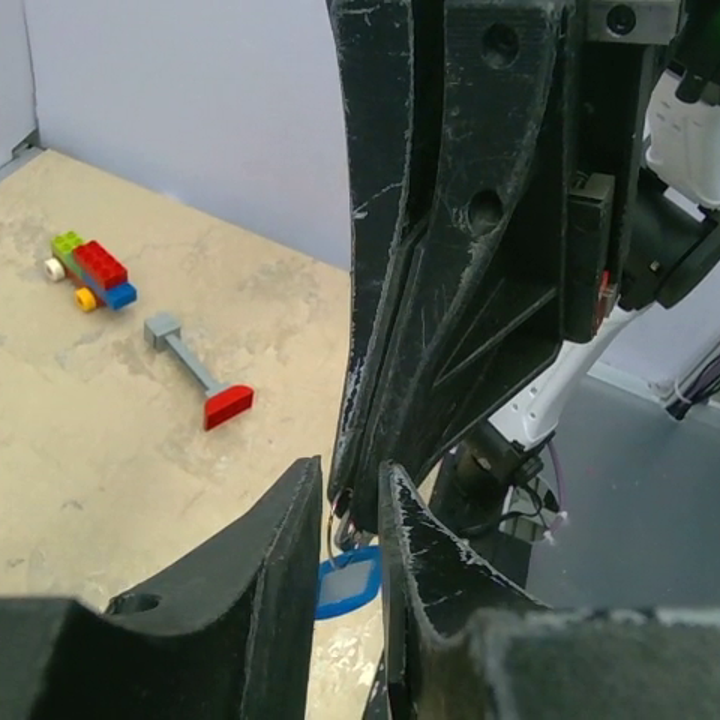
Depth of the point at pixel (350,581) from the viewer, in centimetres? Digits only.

16.4

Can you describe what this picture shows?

Dark, scratched gripper fingers meet around a small blue-rimmed tag with a metal ring, above a pale tabletop holding a toy car made of bricks and a grey toy piece with a red end, with part of a white robot arm on the right.

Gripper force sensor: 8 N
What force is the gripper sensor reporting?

The gripper force sensor reports 8 N.

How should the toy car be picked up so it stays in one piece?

Grip it gently around its sides and lift it slowly, so the bricks don't come apart.

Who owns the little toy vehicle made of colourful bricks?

I can't tell who owns it from a photo.

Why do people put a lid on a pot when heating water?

A lid keeps heat and steam in, so the water boils sooner.

